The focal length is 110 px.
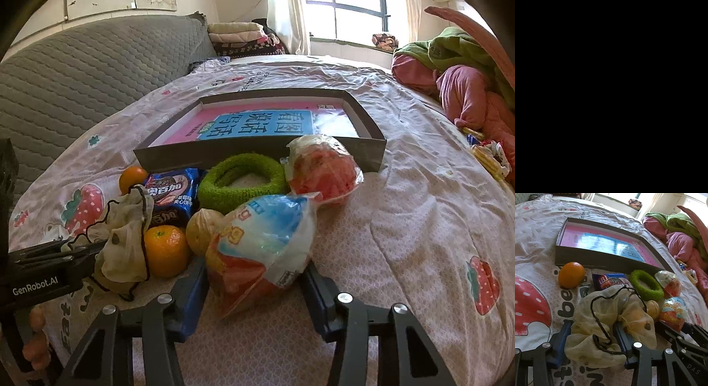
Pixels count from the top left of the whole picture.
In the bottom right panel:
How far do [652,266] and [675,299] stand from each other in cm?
9.8

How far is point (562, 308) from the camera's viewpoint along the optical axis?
0.378 feet

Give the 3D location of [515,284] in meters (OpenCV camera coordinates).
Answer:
(-0.113, -0.009, 0.091)

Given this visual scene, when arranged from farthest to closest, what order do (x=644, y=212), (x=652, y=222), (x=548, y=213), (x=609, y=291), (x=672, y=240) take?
1. (x=644, y=212)
2. (x=652, y=222)
3. (x=672, y=240)
4. (x=548, y=213)
5. (x=609, y=291)

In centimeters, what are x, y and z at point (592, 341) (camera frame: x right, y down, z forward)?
(-1.4, 4.1, 7.7)

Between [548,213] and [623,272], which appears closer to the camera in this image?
[623,272]

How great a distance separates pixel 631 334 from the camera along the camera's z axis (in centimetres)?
9.9

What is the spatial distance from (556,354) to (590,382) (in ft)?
0.172

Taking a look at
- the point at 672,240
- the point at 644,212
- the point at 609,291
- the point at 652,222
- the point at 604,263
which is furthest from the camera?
the point at 644,212

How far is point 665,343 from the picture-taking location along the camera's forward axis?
148 mm

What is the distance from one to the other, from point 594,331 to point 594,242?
235 mm

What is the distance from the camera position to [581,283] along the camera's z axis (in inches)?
5.95

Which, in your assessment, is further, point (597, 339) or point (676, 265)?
point (676, 265)

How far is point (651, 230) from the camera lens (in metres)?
0.867

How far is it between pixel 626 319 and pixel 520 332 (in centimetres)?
11.1

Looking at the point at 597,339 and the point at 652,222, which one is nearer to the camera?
the point at 597,339

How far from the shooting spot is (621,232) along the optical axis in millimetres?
373

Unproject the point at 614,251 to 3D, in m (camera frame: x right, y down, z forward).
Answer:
(0.011, -0.096, 0.265)

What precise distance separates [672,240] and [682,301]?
744 millimetres

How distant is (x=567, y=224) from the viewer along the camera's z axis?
287 mm

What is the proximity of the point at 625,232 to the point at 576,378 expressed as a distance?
1.450 feet

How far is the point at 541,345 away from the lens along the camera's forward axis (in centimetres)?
6.2

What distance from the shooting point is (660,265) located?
323 millimetres
